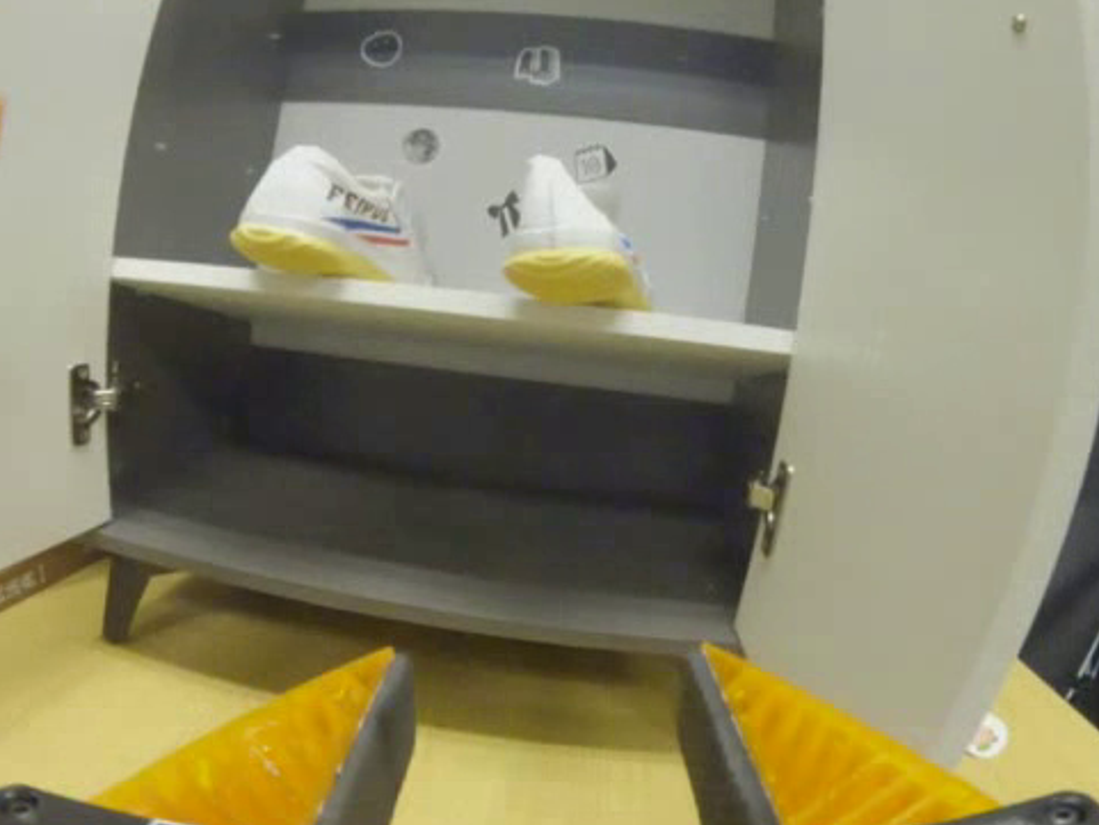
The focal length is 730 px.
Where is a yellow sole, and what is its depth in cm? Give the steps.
Position in the image: (567, 277)
Endpoints: (505, 271), (635, 281)
Apparent size = √((635 − 505)² + (281 − 271)²) = 130 px
Physical size ≈ 6.9 cm
Distance from the camera = focal length × physical size / apparent size = 730 × 6.9 / 130 = 38.7 cm
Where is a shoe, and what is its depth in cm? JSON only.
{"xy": [323, 227], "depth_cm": 39.0}
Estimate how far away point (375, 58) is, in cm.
66.4
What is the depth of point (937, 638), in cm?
19.2
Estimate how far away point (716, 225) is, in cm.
66.3
